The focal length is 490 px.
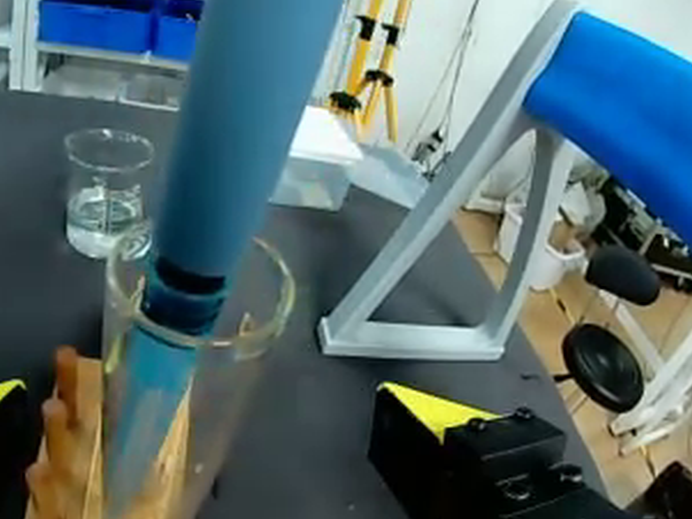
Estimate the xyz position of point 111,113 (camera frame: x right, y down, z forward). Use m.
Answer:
(-0.289, -0.185, 0.538)

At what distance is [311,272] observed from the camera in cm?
41.3

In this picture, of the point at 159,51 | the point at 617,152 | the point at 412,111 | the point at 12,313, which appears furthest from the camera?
the point at 412,111

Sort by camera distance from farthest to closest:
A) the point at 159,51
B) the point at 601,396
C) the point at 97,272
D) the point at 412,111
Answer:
the point at 412,111
the point at 159,51
the point at 601,396
the point at 97,272

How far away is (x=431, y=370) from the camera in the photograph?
14.37 inches

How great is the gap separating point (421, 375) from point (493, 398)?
65 mm

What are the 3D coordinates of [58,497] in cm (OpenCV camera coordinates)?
(-12.2, 11.4, 17.5)

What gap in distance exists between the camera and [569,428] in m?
0.364

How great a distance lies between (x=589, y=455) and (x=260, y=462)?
0.900ft

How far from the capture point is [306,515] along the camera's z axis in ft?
0.780

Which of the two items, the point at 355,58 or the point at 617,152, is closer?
the point at 617,152

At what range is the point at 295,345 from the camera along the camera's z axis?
33.9cm

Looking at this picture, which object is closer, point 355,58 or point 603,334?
point 603,334

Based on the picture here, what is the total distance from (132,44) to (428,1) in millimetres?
1486

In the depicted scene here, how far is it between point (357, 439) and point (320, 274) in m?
0.163

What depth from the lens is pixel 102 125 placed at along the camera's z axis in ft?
1.655

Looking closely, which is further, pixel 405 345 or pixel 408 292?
pixel 408 292

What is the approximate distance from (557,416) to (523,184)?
8.539 feet

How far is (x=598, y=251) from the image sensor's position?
1.279 metres

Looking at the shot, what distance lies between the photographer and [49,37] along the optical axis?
4.332 ft

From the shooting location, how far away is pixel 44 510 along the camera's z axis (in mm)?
150

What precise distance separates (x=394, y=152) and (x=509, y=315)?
1.069 ft

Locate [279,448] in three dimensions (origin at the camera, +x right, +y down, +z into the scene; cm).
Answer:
(-3.3, 11.0, 26.6)
